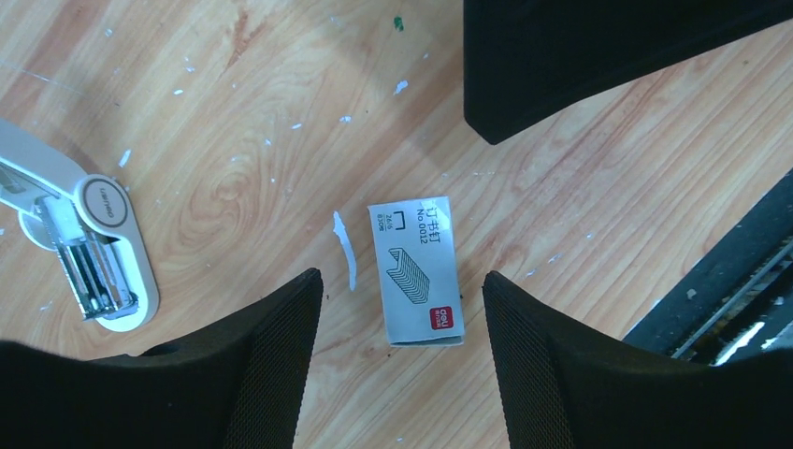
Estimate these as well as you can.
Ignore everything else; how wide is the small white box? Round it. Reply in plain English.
I'd put it at 0.03 metres.

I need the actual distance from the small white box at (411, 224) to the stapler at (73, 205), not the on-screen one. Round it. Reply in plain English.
~0.13 metres

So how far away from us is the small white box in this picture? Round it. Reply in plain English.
0.15 metres, roughly.

